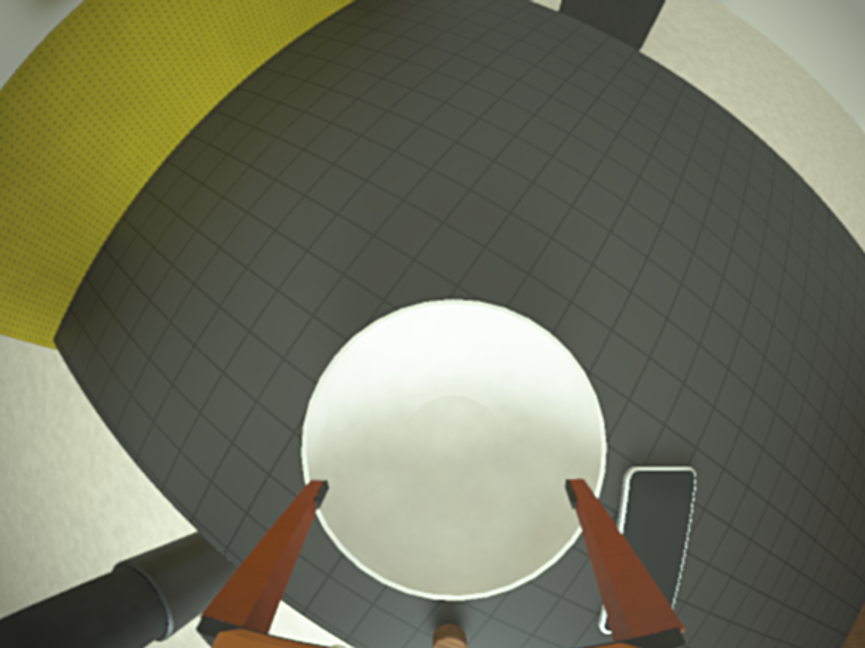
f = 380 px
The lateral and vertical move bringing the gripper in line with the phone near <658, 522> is 17.1 cm to the right and 12.5 cm down.
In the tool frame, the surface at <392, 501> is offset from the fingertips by 4.4 cm to the left, 9.0 cm down and 9.3 cm forward.
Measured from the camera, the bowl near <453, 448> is 27.8 cm away.
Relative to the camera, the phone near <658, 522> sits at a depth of 27.1 cm.
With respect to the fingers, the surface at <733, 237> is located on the right.
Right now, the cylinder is 19.0 cm from the gripper tips.
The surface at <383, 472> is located 13.9 cm from the end effector's fingertips.
